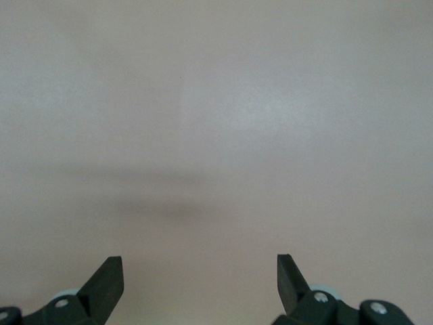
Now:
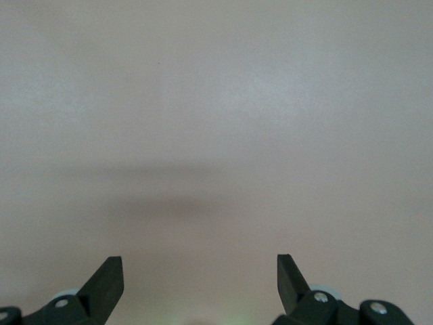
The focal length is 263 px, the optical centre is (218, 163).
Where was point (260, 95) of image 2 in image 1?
[277, 116]
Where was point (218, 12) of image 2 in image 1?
[242, 33]
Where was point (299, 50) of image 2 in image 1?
[317, 75]
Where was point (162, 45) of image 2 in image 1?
[185, 60]
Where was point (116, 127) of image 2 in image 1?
[133, 136]
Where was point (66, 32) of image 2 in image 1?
[93, 40]
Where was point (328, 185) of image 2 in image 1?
[336, 207]
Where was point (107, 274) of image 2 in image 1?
on the gripper
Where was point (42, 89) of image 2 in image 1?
[64, 93]
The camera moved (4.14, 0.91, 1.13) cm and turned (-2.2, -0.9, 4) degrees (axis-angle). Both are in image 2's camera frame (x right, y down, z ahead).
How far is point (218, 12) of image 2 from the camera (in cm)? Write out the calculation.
In image 1: (242, 33)
Lens distortion: small
Without the rotation = (242, 33) rotated by (2.2, 0.9, -4) degrees = (237, 18)
Parallax in x = 237 - 218 = 19 px
Pixels from centre = 237 - 218 = 19 px
Depth = (focal length × move right - pixels from centre × move ahead) / parallax = (263 × 4.14 - 19 × 1.13) / 19 = (1088.82 - 21.47) / 19 = 1067.35 / 19 = 56.2 cm
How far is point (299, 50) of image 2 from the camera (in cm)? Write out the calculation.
In image 1: (317, 75)
Lens distortion: small
Without the rotation = (317, 75) rotated by (2.2, 0.9, -4) degrees = (316, 56)
Parallax in x = 316 - 299 = 17 px
Pixels from centre = 316 - 218 = 98 px
Depth = (focal length × move right - pixels from centre × move ahead) / parallax = (263 × 4.14 - 98 × 1.13) / 17 = (1088.82 - 110.74) / 17 = 978.08 / 17 = 57.5 cm
